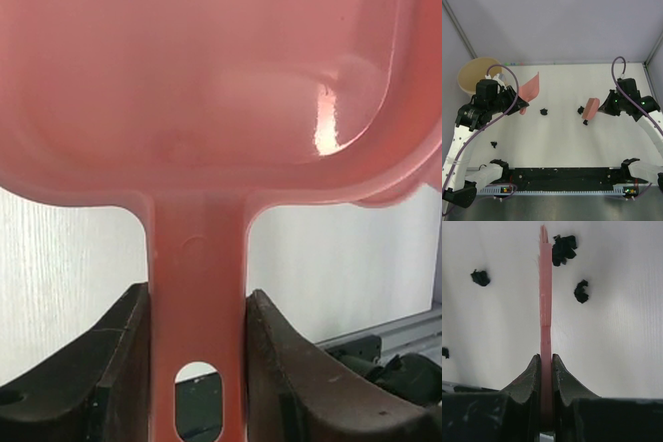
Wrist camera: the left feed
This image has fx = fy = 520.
what is distance of the handle at <198, 355> to the camera
Answer:
5.2 in.
am i right that pixel <223, 125> is further from camera than pixel <360, 337>
True or false?
Answer:
False.
Which sits further from the lens, pixel <333, 282> or pixel <400, 55>?
Answer:
Pixel <333, 282>.
Pixel <324, 96> closer than pixel <287, 287>? True or false?
Answer:
True.
How far away from the viewer does pixel <351, 263> sit?
Answer:
27.5 in.
